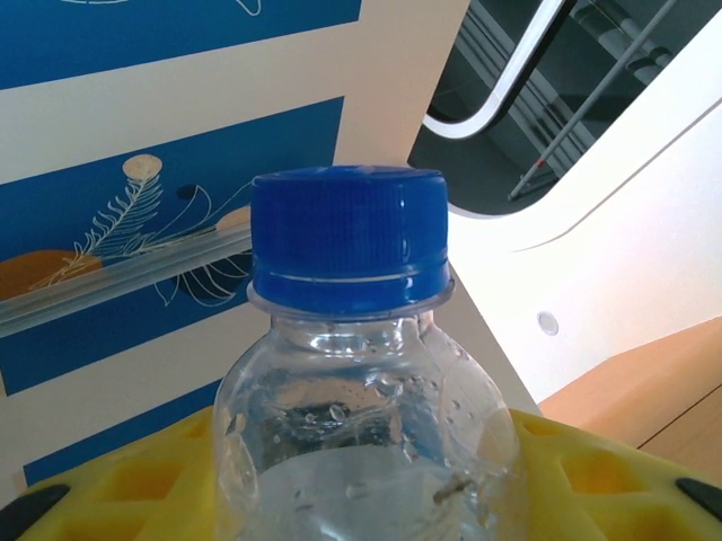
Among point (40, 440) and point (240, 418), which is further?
point (40, 440)

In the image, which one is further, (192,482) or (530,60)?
(530,60)

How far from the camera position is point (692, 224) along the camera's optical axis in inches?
61.55

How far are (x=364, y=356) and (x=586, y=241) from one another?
7.078 ft

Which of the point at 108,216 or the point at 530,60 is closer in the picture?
the point at 108,216

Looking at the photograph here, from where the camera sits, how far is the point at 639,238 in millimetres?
1757

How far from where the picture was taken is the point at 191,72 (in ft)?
1.691

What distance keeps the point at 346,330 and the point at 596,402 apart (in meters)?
1.642

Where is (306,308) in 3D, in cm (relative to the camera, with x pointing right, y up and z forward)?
(-0.9, -0.6, 7.4)

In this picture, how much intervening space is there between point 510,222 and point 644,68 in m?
0.905

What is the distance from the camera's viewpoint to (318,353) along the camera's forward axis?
76 mm

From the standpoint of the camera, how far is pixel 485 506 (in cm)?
6.6

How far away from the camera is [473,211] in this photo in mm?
2412

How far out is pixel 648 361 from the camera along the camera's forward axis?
1.610m

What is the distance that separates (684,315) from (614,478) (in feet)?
6.761

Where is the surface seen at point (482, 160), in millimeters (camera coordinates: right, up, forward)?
(685, 621, 2516)

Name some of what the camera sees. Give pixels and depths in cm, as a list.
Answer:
- cap (346, 234): 7.0 cm

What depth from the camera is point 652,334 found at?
185.4 centimetres
